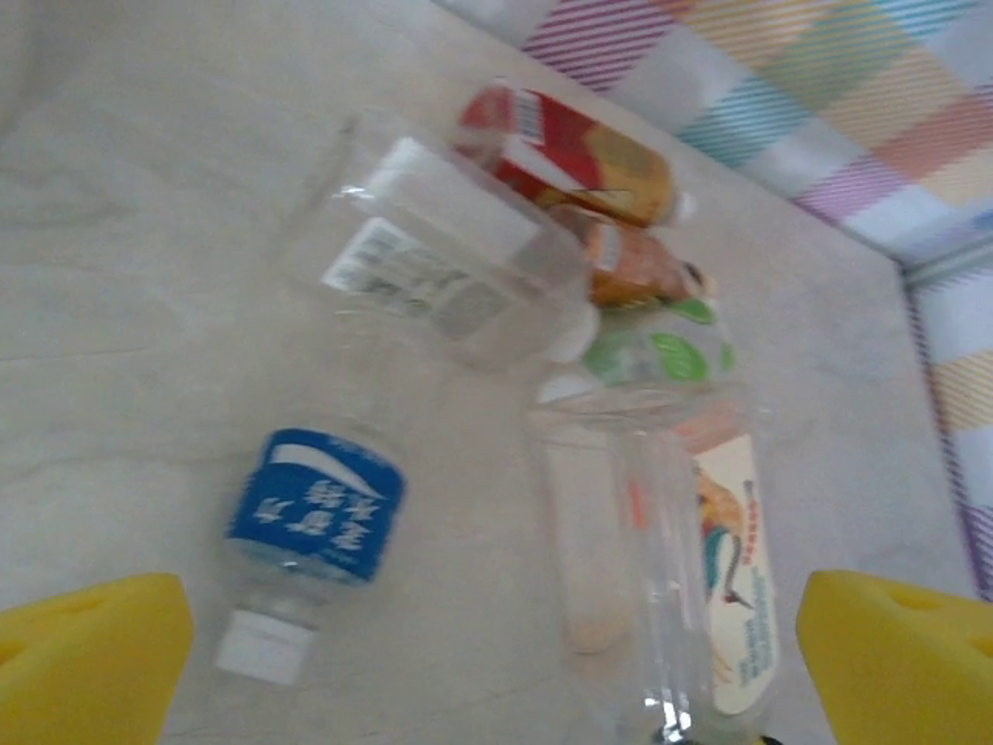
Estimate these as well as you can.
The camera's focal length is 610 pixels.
Q1. Must the white label located at <374, 261> travel right to line up horizontally with the gripper, which stays where it is?
A1. yes

Q2. Relative to the white label located at <374, 261>, tell me if the bird label located at <712, 575> is right or left in the image.
A2. right

Q3. To reach the bird label located at <712, 575>, which is stationary, would the white label located at <374, 261> move closer to the camera or farther from the camera?
A3. closer

Q4. Given the blue-labelled bottle, is the white label located at <374, 261> down or up from it in the picture?
A4. up

Q5. In this view, are the fingertips located to the right of the blue-labelled bottle?
A5. yes

Q6. With respect to the white label located at <374, 261>, does the bird label located at <712, 575> appear down or up in the frame?
A6. down

